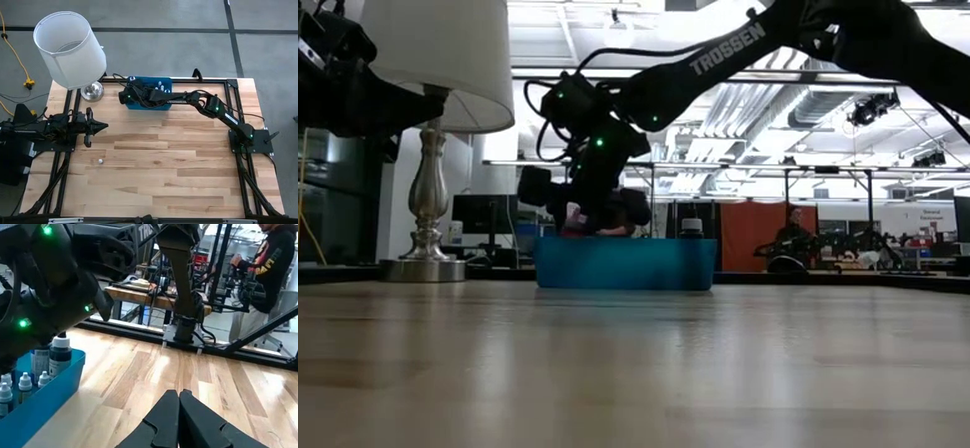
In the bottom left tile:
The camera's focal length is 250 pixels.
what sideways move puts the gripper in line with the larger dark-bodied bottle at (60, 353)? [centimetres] left 17.7
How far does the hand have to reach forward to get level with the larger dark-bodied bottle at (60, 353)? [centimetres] 29.5
